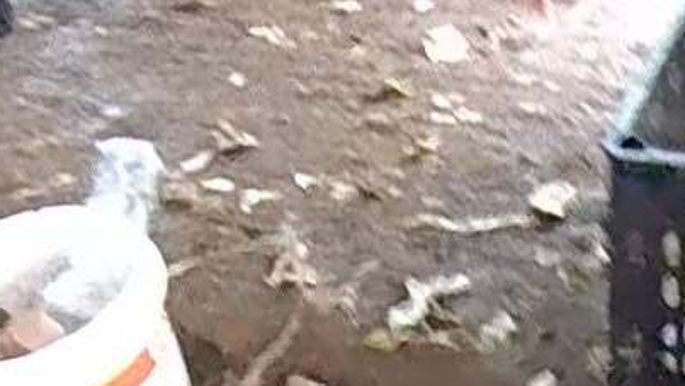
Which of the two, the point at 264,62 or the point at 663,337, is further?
the point at 264,62

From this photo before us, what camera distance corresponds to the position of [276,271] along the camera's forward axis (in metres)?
0.98

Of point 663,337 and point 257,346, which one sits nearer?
point 663,337

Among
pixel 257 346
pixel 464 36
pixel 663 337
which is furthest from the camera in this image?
pixel 464 36

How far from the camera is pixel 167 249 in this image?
1051 millimetres

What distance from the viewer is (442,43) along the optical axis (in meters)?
1.57

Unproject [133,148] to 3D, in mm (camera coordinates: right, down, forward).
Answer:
(-174, -37, 881)

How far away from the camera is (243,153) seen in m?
1.25

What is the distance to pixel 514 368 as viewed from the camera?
853 mm

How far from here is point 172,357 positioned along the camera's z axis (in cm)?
88.8

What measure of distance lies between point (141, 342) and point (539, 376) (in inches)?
12.89

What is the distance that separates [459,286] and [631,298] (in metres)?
0.23

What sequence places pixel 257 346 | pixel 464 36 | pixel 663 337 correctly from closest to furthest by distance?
1. pixel 663 337
2. pixel 257 346
3. pixel 464 36

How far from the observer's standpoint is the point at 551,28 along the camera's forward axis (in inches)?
60.93

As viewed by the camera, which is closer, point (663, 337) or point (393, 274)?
point (663, 337)

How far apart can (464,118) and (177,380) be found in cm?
55.0

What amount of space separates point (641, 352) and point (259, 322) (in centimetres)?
39.1

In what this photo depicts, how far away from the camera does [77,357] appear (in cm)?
79.6

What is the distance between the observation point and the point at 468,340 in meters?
0.88

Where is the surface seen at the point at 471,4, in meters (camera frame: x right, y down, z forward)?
(0.205, -0.298, 1.601)

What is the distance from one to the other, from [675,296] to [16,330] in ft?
1.70

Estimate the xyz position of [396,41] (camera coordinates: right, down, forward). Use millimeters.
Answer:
(85, -234, 1578)

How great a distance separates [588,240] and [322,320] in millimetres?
269
